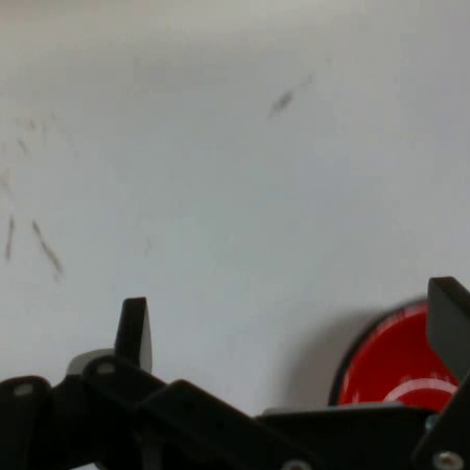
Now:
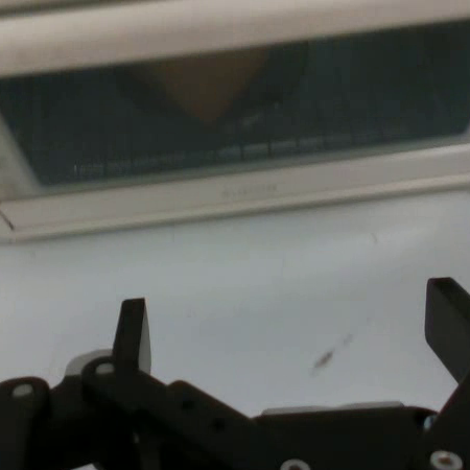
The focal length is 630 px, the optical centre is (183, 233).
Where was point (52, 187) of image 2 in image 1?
out of view
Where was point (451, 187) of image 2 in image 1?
out of view
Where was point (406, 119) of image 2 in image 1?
out of view
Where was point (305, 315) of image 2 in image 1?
[263, 63]
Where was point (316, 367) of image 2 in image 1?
[275, 110]
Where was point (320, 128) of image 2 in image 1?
out of view
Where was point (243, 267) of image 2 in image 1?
[196, 19]
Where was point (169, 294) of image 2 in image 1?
[116, 46]
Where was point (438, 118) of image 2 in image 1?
out of view
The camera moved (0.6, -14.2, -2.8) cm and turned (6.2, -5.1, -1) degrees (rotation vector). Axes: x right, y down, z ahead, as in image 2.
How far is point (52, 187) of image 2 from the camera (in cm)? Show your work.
Same point in image 1: out of view, so can't triangulate
Estimated depth ≈ 48.7 cm
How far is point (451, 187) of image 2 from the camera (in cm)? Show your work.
Same point in image 1: out of view, so can't triangulate
Estimated depth ≈ 54.9 cm
